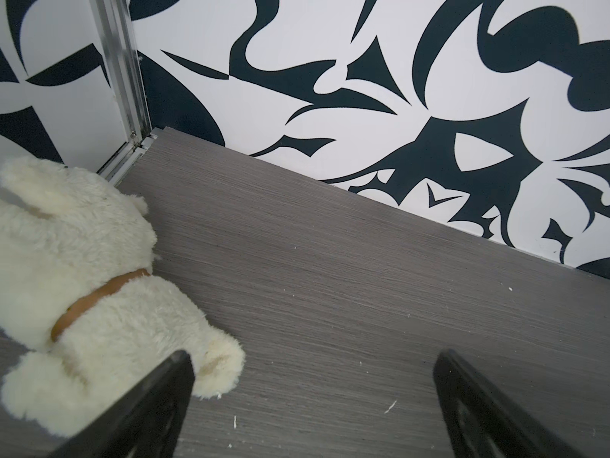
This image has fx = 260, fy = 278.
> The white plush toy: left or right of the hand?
Left, no doubt.
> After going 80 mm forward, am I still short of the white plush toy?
Yes
